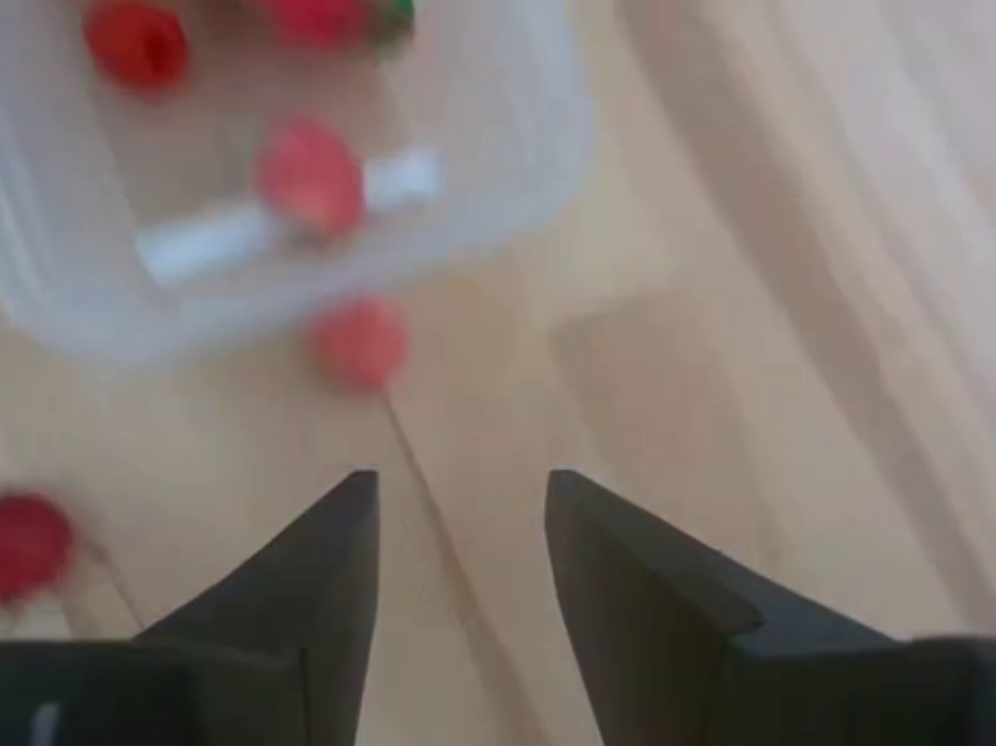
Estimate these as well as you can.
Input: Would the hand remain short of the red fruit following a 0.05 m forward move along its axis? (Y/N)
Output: Y
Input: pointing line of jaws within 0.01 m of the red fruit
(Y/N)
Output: N
